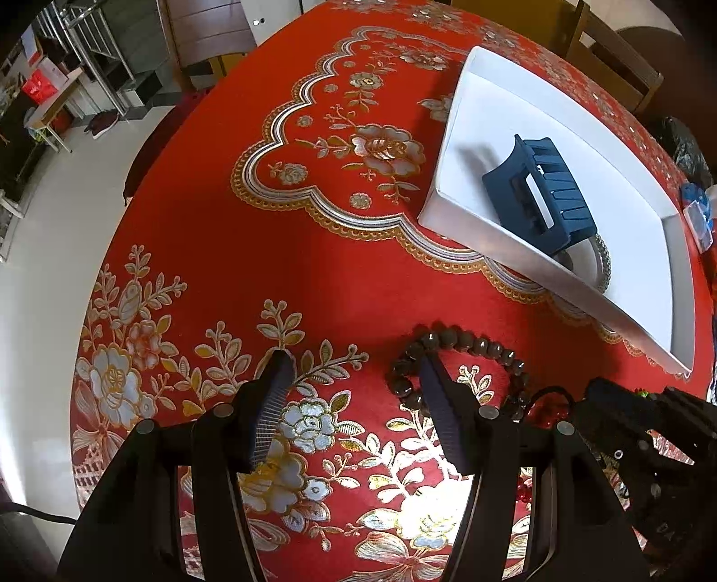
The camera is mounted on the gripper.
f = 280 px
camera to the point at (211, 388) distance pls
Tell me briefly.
Somewhere near 11.8 centimeters.
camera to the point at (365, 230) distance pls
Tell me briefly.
Somewhere near 14.3 centimeters.
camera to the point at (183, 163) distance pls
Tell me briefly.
Somewhere near 14.8 centimeters.
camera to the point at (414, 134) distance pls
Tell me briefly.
Somewhere near 16.3 centimeters.
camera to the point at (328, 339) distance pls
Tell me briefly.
Somewhere near 12.9 centimeters.
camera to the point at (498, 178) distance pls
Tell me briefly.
Somewhere near 14.3 centimeters.
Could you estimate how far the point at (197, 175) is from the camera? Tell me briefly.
Its depth is about 14.6 centimeters.
